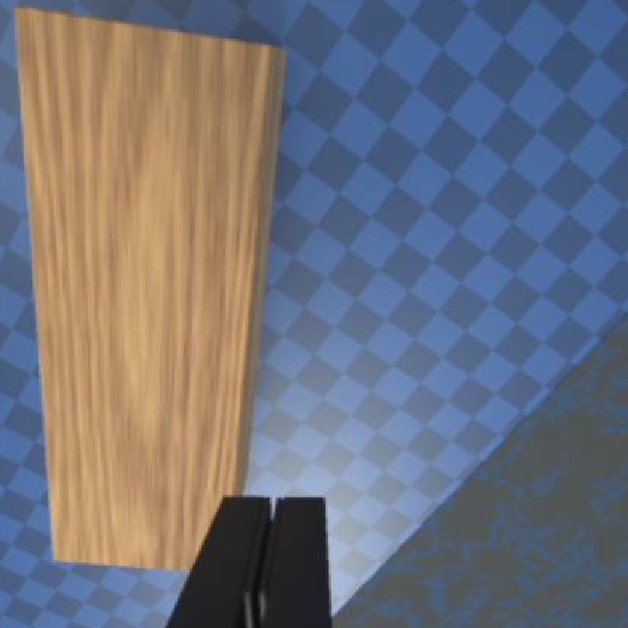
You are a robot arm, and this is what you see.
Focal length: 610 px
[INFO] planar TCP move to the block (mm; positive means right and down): -29, -33
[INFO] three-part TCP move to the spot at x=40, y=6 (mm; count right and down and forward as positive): -60, -84, +81
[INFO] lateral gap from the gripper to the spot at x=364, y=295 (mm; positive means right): +15
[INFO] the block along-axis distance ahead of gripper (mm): 40
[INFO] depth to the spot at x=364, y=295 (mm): 173
